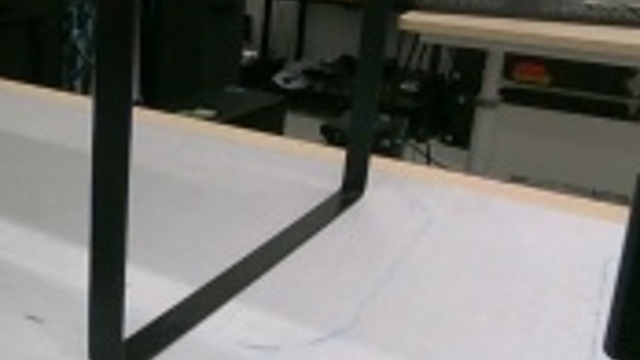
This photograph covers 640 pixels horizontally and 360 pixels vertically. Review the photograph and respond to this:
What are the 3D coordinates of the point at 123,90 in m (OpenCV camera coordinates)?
(-0.050, -0.023, 0.198)

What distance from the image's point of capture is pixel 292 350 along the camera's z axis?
0.259 metres

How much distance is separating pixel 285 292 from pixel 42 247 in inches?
3.81

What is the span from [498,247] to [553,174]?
47.51 inches

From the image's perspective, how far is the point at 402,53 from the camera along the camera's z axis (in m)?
3.303

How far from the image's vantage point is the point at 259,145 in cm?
47.0

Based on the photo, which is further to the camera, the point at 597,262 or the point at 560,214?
the point at 560,214

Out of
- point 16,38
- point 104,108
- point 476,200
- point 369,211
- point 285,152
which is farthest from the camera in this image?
point 16,38

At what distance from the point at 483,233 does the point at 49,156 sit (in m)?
0.219

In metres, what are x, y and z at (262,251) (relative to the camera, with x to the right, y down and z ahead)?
(-0.024, 0.029, 0.327)

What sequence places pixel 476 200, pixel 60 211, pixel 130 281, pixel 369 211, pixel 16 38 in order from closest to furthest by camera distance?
pixel 130 281, pixel 60 211, pixel 369 211, pixel 476 200, pixel 16 38

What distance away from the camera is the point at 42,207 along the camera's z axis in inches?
13.55

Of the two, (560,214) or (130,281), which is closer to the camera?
(130,281)

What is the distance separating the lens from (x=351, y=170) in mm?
397

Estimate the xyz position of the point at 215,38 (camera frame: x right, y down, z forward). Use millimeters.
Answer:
(-347, -466, 2611)

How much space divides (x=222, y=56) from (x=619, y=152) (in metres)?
1.502

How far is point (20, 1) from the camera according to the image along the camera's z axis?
2.044 metres

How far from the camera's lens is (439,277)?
328 millimetres

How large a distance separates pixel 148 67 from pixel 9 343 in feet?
8.155

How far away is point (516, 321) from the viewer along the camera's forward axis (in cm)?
30.1

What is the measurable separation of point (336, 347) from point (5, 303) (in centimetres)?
11.2

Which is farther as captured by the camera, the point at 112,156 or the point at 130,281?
the point at 130,281

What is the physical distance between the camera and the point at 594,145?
4.878 ft
